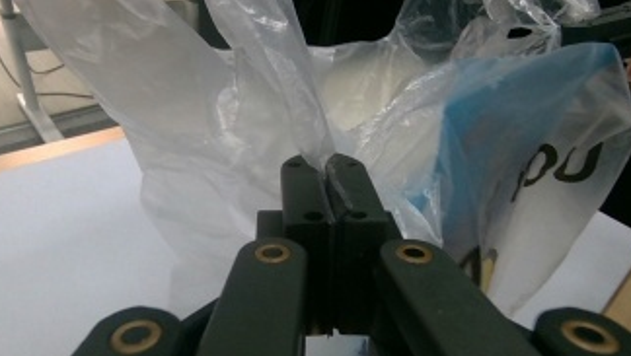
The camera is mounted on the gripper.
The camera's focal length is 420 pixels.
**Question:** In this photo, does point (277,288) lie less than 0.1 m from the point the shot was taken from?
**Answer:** Yes.

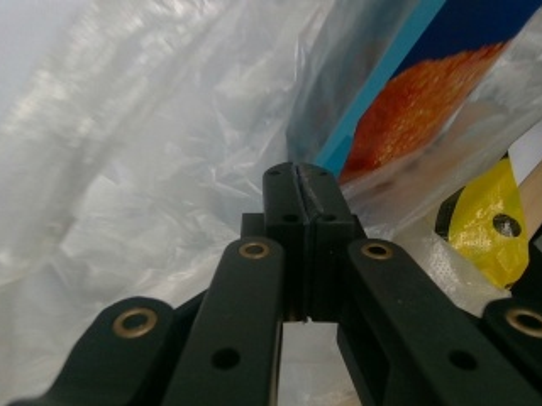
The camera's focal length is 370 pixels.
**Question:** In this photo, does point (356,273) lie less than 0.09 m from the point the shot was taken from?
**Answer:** Yes.

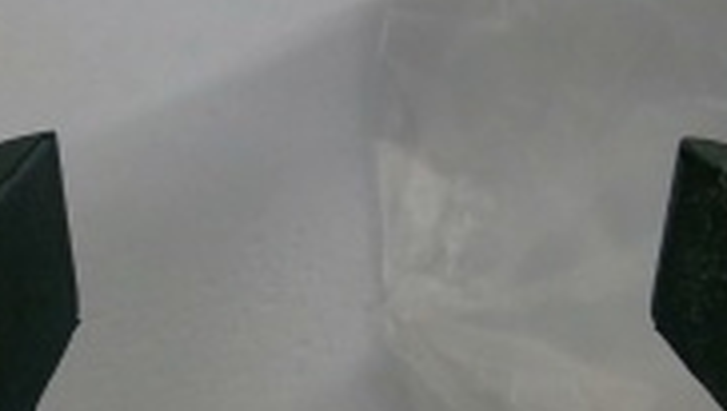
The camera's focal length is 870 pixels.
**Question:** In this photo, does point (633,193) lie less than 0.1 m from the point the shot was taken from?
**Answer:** No.

